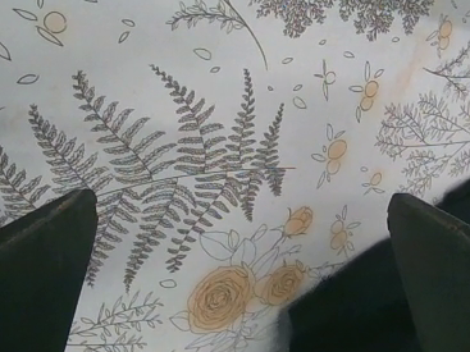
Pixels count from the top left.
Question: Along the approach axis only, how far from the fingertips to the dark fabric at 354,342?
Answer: about 1.9 centimetres

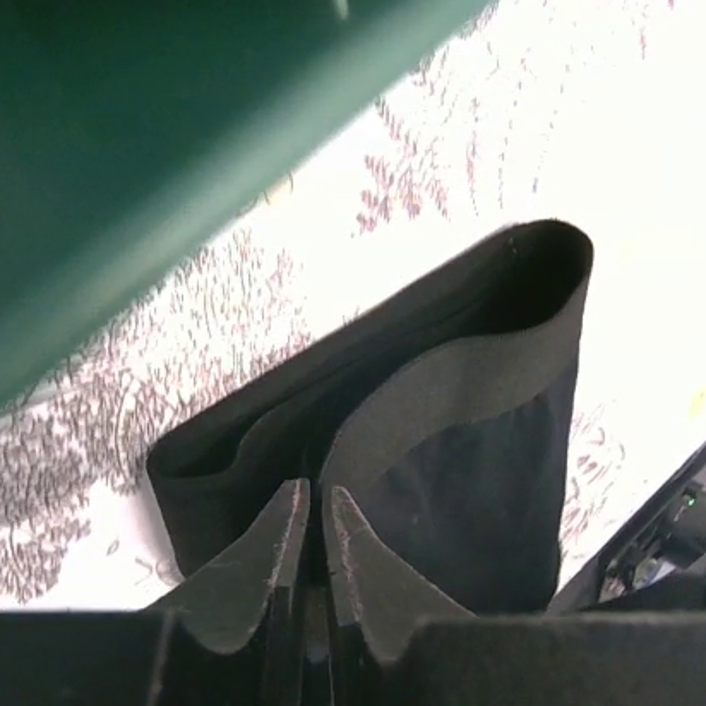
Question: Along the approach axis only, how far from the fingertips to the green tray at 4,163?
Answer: about 1.8 centimetres

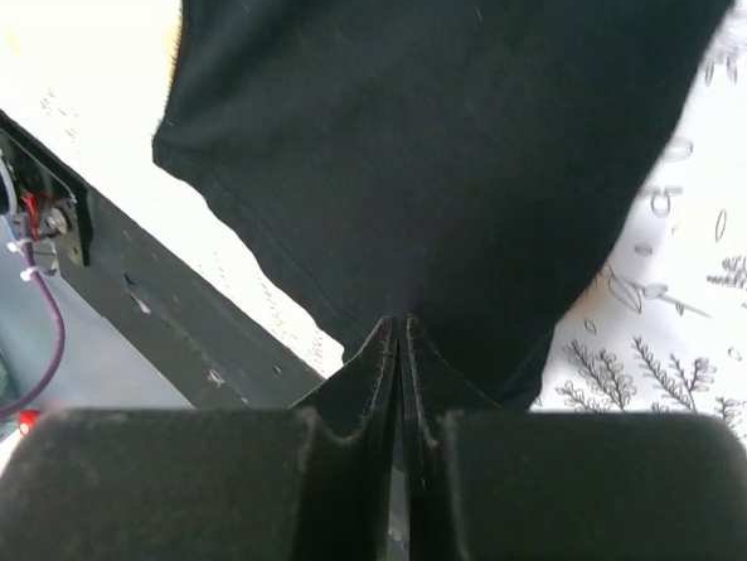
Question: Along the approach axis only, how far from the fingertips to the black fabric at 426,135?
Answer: about 4.9 centimetres

